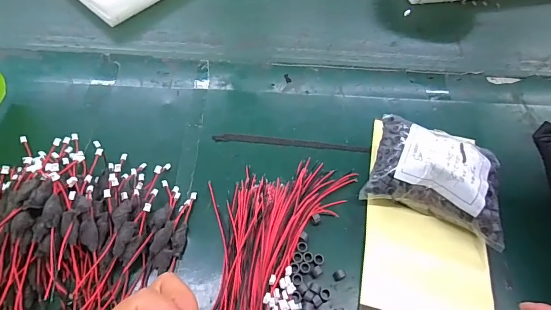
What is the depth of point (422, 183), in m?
0.360
